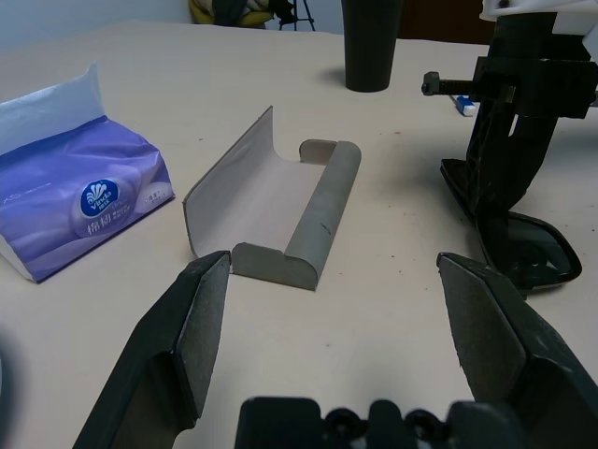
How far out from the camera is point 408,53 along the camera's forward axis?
24.71 inches

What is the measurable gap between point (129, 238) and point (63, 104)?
0.328 feet

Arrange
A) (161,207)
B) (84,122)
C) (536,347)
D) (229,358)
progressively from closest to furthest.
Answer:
1. (536,347)
2. (229,358)
3. (84,122)
4. (161,207)

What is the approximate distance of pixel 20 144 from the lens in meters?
0.24

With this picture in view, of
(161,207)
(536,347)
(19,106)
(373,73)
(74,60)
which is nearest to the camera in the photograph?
(536,347)

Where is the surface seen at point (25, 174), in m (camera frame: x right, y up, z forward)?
(-0.176, 0.034, 0.235)

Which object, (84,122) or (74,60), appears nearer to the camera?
(84,122)

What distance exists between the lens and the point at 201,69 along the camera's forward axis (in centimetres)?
61.5

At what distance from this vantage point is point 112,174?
0.838 ft

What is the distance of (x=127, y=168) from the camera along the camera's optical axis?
26.4 centimetres

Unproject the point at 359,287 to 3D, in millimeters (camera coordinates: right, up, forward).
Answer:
(36, -37, 224)

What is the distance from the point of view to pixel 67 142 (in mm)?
261

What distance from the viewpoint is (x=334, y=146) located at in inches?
12.52

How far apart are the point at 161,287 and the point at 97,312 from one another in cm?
3.9

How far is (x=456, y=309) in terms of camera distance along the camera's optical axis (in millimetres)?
105

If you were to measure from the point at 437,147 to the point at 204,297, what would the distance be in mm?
321

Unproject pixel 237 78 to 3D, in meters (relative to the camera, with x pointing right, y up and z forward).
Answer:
(-0.095, 0.228, 0.563)

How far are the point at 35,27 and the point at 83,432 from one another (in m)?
1.59

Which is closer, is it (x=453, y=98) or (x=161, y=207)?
(x=161, y=207)

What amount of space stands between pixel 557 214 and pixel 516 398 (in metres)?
0.24

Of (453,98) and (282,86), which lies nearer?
(453,98)

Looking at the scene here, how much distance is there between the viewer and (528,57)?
197 millimetres

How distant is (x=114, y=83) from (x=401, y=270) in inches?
22.00
